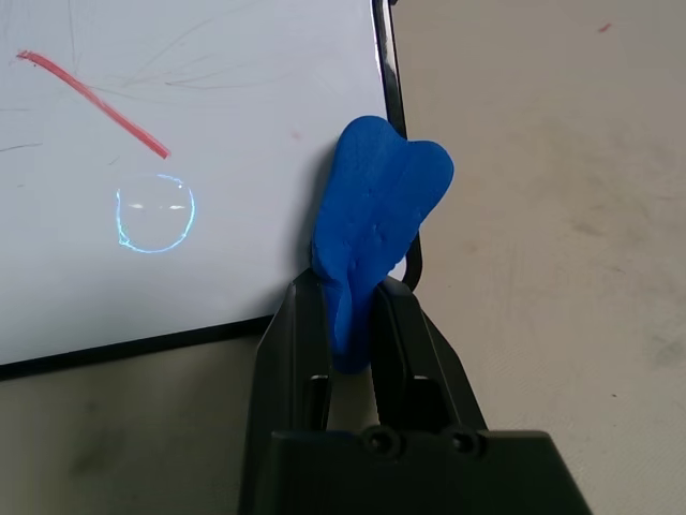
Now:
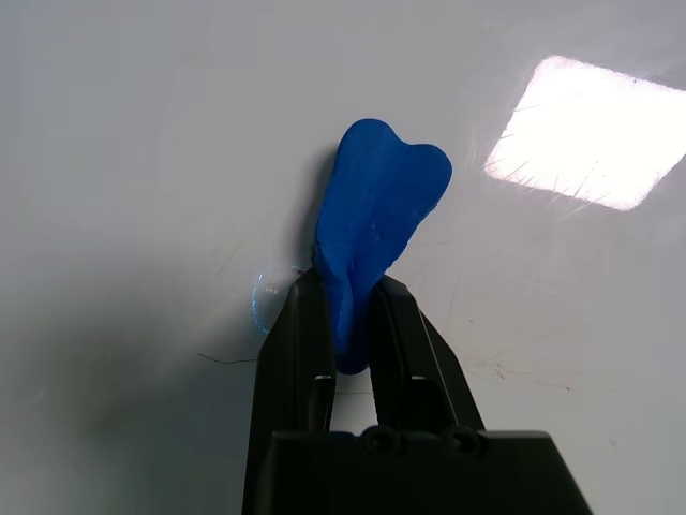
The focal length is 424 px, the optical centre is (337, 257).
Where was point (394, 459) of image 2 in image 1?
on the gripper
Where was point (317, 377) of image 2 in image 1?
on the gripper
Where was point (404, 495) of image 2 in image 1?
on the gripper
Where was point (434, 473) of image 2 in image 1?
on the gripper
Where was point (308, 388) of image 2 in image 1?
on the gripper
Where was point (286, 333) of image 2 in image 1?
on the gripper
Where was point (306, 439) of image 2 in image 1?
on the gripper
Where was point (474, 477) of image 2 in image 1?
on the gripper
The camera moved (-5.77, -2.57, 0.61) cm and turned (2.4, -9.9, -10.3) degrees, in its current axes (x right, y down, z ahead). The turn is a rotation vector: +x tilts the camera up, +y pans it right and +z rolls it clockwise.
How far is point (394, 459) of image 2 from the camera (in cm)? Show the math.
Same point in image 1: it moves with the camera, so can't triangulate
Estimated depth: about 6.0 cm
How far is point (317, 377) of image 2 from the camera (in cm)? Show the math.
Same point in image 1: it moves with the camera, so can't triangulate
Estimated depth: about 8.1 cm
